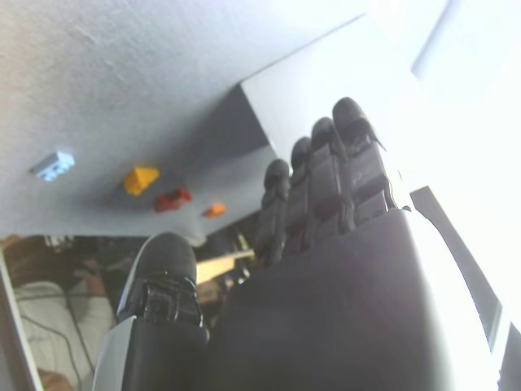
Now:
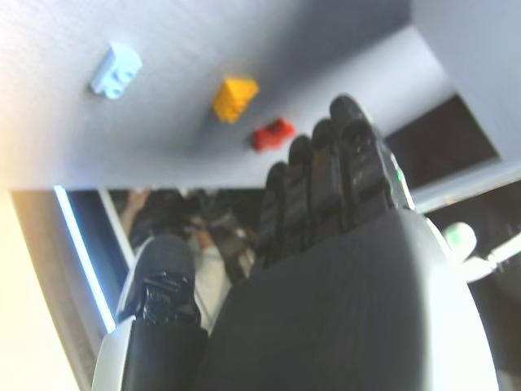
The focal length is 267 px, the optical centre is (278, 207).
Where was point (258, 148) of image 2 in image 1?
[159, 209]
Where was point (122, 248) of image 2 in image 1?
[6, 294]
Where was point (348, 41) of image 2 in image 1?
[225, 151]
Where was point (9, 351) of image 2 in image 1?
out of view
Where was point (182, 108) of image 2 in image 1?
[98, 183]
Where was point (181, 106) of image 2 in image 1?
[98, 182]
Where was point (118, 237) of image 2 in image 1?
[3, 283]
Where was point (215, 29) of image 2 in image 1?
[130, 146]
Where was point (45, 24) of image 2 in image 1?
[16, 142]
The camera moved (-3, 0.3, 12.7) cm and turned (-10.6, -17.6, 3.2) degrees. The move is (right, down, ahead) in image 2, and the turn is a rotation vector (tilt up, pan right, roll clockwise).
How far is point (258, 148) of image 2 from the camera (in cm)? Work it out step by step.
Same point in image 1: (159, 209)
Lens distortion: small
Without the rotation = (159, 209) rotated by (10.6, 17.6, -3.2) degrees = (246, 165)
Disparity in y = 165 - 148 = 17 px
Pixels from centre = 165 - 207 = -42 px
Depth = (focal length × move down - pixels from centre × move ahead) / disparity = (267 × 0.3 - (-42) × 12.7) / 17 = (80.1 - (-533.4)) / 17 = 613.5 / 17 = 36.1 cm
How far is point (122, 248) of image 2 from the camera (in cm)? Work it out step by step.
Same point in image 1: (6, 294)
Lens distortion: too large to triangulate
Depth by eye ≈ 51.2 cm
